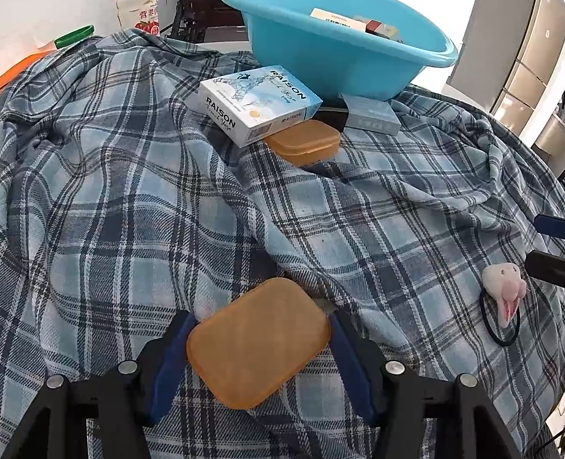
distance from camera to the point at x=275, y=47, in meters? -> 0.239
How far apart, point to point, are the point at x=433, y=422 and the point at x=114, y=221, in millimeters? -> 219
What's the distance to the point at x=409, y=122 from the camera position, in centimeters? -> 28.5
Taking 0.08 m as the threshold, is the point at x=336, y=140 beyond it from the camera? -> Yes
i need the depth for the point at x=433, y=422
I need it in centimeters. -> 10.2
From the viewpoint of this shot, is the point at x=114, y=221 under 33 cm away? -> Yes
